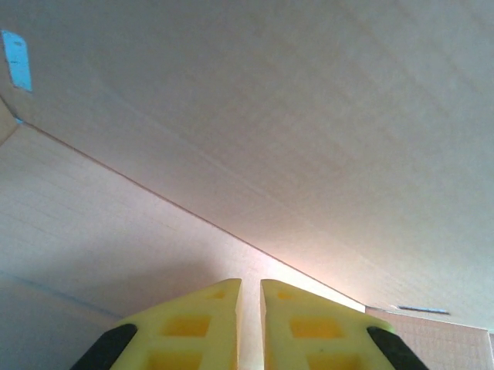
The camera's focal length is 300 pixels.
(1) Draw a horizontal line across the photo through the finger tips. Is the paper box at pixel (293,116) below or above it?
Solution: above
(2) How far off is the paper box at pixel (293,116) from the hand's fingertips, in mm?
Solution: 63 mm
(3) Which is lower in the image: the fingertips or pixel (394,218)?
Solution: the fingertips
